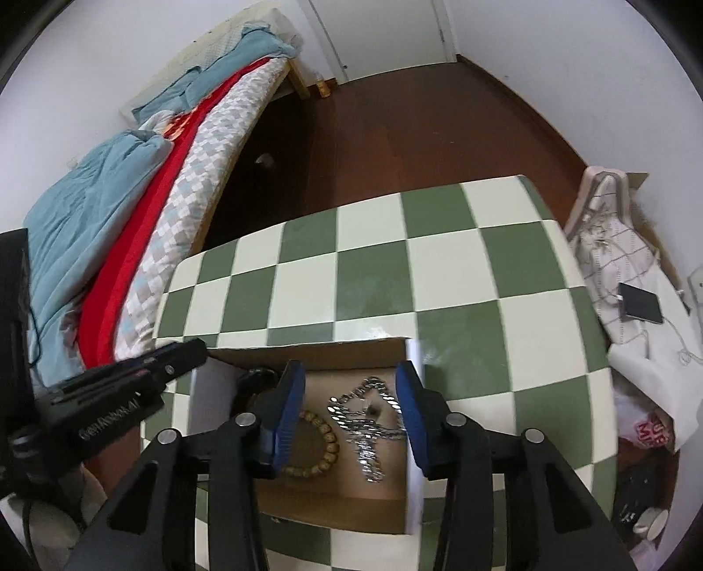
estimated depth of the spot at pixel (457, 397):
19.2 centimetres.
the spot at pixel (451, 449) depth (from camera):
6.8 centimetres.
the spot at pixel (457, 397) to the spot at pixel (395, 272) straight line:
12.9 centimetres.
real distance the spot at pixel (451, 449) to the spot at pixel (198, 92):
194.3 centimetres.
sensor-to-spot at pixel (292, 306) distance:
27.9 centimetres.
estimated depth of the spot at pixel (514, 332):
19.6 centimetres.
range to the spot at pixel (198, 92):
111.1 centimetres.
